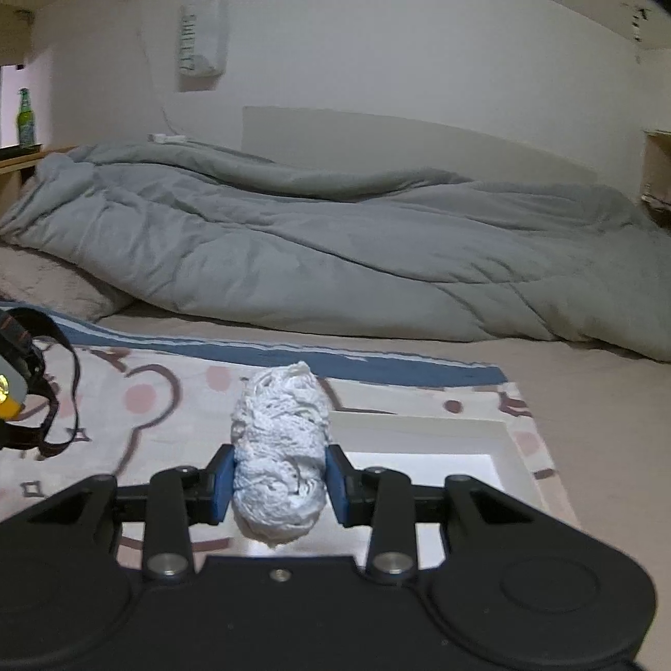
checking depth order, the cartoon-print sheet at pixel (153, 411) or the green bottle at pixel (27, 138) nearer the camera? cartoon-print sheet
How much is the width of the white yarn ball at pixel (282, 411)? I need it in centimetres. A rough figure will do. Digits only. 3
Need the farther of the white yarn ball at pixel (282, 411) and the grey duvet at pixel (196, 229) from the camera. grey duvet
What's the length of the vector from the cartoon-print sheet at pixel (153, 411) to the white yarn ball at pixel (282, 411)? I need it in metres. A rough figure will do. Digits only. 0.36
